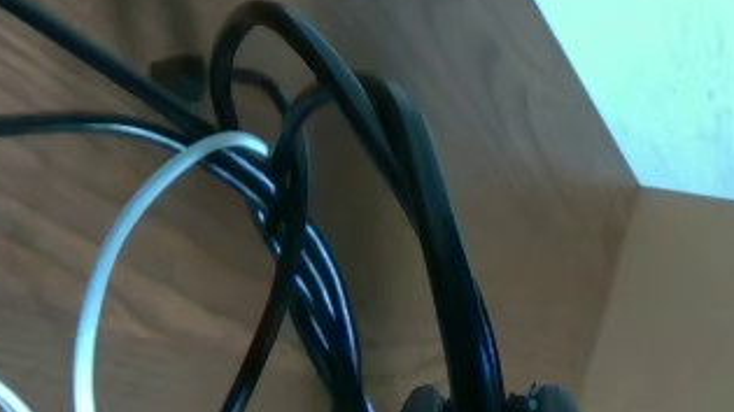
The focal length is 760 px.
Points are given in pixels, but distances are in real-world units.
Q: Say how far pixel column 22, row 280 is from pixel column 394, row 410. No need to be exact. Tell me briefly.
A: Approximately 0.31 m.
Q: Identify whichever of pixel column 222, row 217 and pixel column 22, row 280 lies farther from the camera. Tell me briefly.
A: Pixel column 222, row 217 is more distant.
Q: For pixel column 604, row 212 and pixel column 394, row 410, which is farther from the camera? Tell me briefly.
A: Pixel column 604, row 212 is farther.
Q: At what distance from the camera does pixel column 618, row 147 appear? No need to be exact. Tell me briefly.
A: Maybe 0.87 m.
Q: Say the depth of pixel column 730, row 357. No need to be exact. Tell me briefly.
A: Maybe 0.83 m.
Q: What distance separates pixel column 343, row 147 from the camera? No need to be exact. Tell me briefly.
A: Looks like 0.47 m.
